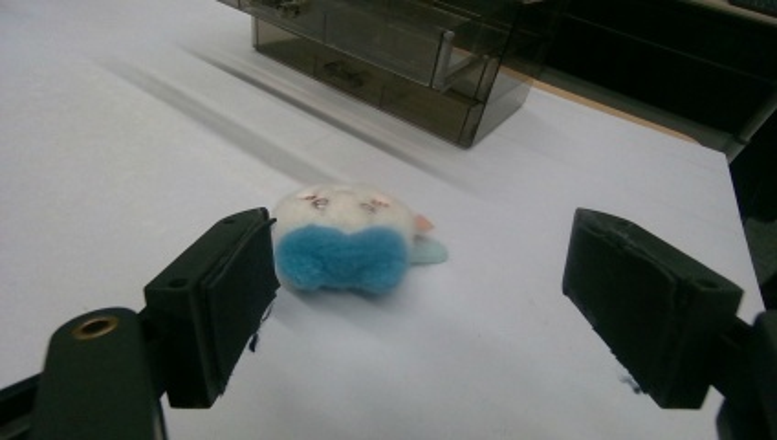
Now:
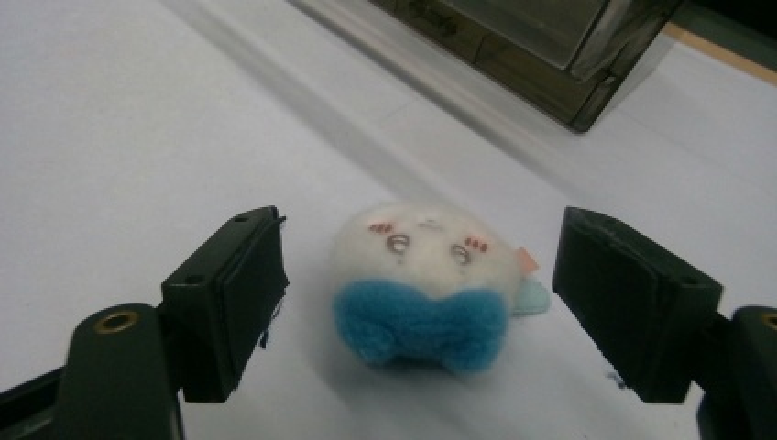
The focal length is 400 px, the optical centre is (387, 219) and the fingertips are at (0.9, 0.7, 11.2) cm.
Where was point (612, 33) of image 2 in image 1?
[462, 67]
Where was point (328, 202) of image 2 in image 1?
[268, 202]
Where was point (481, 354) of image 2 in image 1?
[388, 271]
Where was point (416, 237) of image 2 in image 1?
[333, 198]
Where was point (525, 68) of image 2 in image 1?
[417, 106]
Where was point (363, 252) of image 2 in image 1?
[295, 209]
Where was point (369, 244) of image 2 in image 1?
[299, 205]
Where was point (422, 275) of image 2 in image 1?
[339, 218]
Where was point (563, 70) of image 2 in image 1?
[427, 86]
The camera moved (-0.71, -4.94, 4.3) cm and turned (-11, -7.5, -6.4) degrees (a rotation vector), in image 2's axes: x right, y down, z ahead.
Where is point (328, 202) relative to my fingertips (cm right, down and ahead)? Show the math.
In image 1: (268, 202)
Lens distortion: small
With the camera's turn undone = (268, 202) rotated by (11, 7.5, 6.4) degrees = (327, 115)
Shift in y = 115 - 202 = -87 px
Pixels from centre = 115 - 219 = -104 px
Depth = (focal length * move down - pixels from centre * move ahead) / shift = (400 * (-4.94) - (-104) * 4.3) / (-87) = (-1976 - (-447.2)) / (-87) = -1528.8 / (-87) = 17.6 cm
Right of the camera = (x - centre x) * depth / focal length = (328 - 387) * 17.6 / 400 = -2.6 cm
Down from the camera = (y - centre y) * depth / focal length = (202 - 219) * 17.6 / 400 = -0.7 cm
From the fingertips = (right, down, depth) - fingertips = (-2.6, -0.7, 17.6) - (0.9, 0.7, 11.2) = (-3.5, -1.4, 6.4) cm
Would closing now pinch that exact spot? no
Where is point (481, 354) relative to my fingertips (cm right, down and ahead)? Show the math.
In image 1: (388, 271)
Lens distortion: small
With the camera's turn undone = (388, 271) rotated by (11, 7.5, 6.4) degrees = (439, 197)
Shift in y = 197 - 354 = -157 px
Pixels from centre = 197 - 219 = -22 px
Depth = (focal length * move down - pixels from centre * move ahead) / shift = (400 * (-4.94) - (-22) * 4.3) / (-157) = (-1976 - (-94.6)) / (-157) = -1881.4 / (-157) = 12.0 cm
Right of the camera = (x - centre x) * depth / focal length = (481 - 387) * 12.0 / 400 = 2.8 cm
Down from the camera = (y - centre y) * depth / focal length = (354 - 219) * 12.0 / 400 = 4.0 cm
From the fingertips = (right, down, depth) - fingertips = (2.8, 4.0, 12.0) - (0.9, 0.7, 11.2) = (1.9, 3.3, 0.8) cm
Would closing now pinch that exact spot? no
